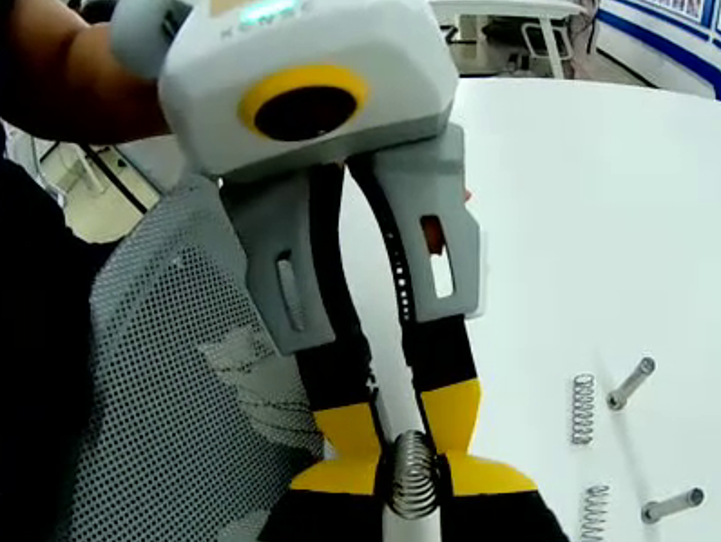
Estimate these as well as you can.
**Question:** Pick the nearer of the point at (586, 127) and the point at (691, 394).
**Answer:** The point at (691, 394) is the nearer one.

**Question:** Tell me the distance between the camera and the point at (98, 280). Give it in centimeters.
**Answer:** That's 18.2 cm.

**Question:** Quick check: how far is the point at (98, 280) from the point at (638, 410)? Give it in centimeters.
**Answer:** Looks like 36.8 cm.

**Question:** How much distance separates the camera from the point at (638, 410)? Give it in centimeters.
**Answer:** 21.4 cm or so.

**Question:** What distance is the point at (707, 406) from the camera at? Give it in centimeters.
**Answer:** 19.4 cm, roughly.

